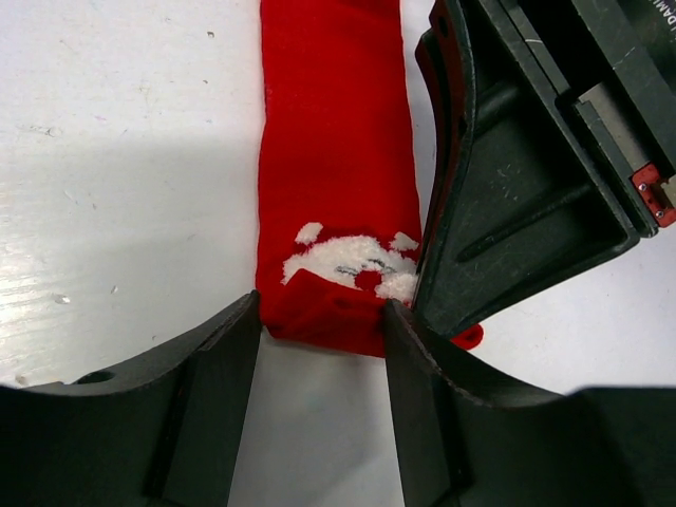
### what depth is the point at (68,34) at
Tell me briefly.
Roughly 0.142m from the viewpoint.

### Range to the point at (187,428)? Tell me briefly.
Roughly 0.081m.

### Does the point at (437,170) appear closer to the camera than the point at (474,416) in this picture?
No.

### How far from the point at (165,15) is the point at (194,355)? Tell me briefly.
Approximately 0.143m.

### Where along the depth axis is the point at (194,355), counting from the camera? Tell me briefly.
Close to 0.089m.

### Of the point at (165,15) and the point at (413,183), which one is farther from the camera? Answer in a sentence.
The more distant is the point at (413,183).

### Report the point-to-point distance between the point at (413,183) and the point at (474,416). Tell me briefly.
Around 0.162m, point to point.

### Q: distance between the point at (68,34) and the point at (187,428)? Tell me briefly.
Somewhere around 0.142m.

